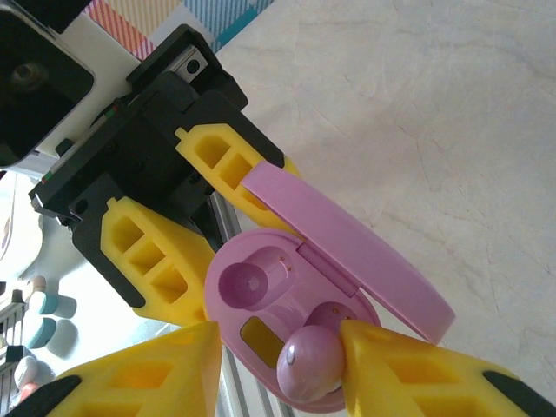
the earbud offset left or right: right by 0.7cm
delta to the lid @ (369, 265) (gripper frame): right by 1.9cm / up by 3.1cm / back by 0.9cm
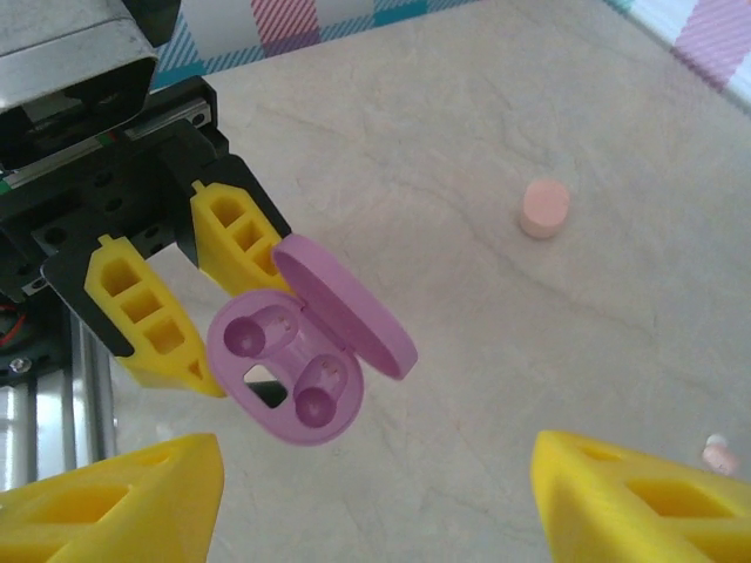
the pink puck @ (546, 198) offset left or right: right by 16.2cm
